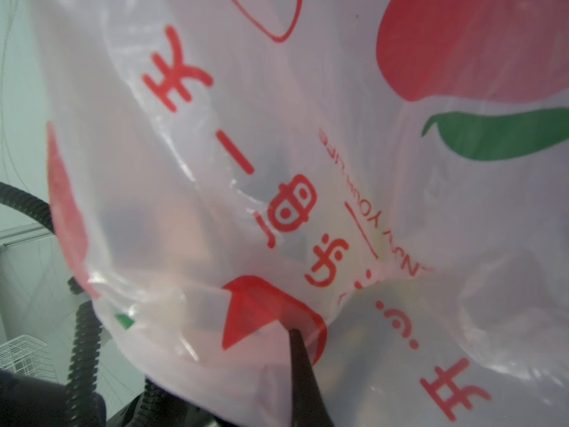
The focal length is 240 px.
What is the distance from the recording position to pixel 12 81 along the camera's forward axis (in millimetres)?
370

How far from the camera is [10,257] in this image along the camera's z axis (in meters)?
0.564

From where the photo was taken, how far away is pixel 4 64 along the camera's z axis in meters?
0.350

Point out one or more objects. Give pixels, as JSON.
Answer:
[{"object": "bag", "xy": [415, 221]}]

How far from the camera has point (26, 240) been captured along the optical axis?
23.05 inches

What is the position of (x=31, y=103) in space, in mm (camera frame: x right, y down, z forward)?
(-434, -178, 405)

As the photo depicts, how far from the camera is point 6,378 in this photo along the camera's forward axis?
101 mm

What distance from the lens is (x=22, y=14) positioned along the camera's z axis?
12.67 inches

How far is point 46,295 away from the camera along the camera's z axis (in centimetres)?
56.8

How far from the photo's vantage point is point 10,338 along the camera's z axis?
1.691 feet
